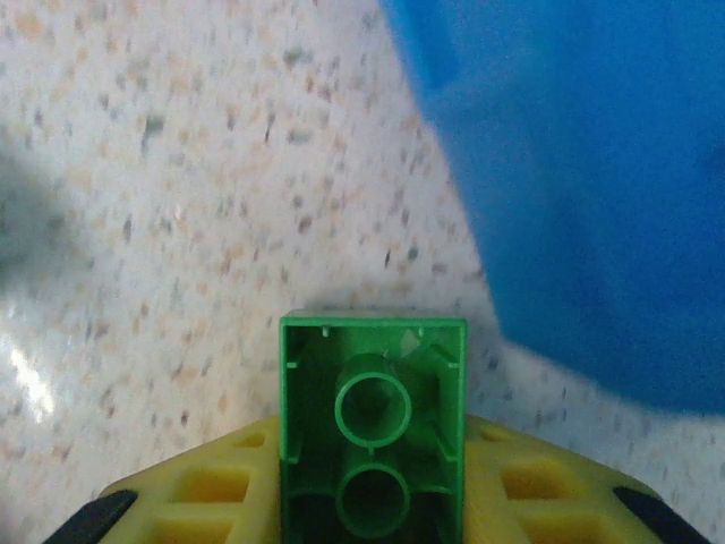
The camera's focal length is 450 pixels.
1. I'd like the distance from the camera to pixel (145, 64).
[1] 4.4 centimeters
[2] 2.3 centimeters
[3] 16.3 centimeters
[4] 8.5 centimeters
[4]
2. What's the range from the camera to pixel (105, 477)?
[1] 9.1 centimeters
[2] 1.2 centimeters
[3] 2.4 centimeters
[4] 4.6 centimeters
[1]
3. Quick one: depth of pixel (27, 474)?
[1] 4.5 centimeters
[2] 8.8 centimeters
[2]
4. Give me the direct distance from pixel (387, 359) to pixel (273, 359).
[1] 2.5 centimeters
[2] 0.5 centimeters
[3] 0.3 centimeters
[4] 1.2 centimeters
[1]
